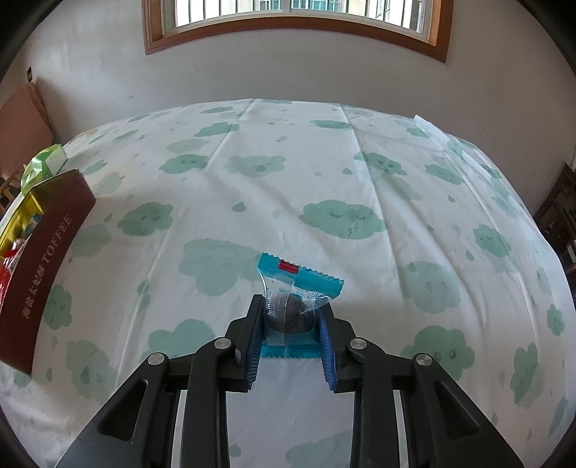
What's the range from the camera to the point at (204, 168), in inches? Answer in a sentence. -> Measured from the camera, the point at (204, 168) is 8.8 inches away.
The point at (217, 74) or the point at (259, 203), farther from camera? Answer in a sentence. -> In this photo, of the point at (217, 74) and the point at (259, 203), the more distant one is the point at (217, 74).
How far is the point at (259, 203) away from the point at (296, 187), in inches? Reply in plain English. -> Straight-line distance, the point at (259, 203) to the point at (296, 187): 1.6 inches.
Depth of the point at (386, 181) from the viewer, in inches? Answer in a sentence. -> From where the picture was taken, the point at (386, 181) is about 8.6 inches away.
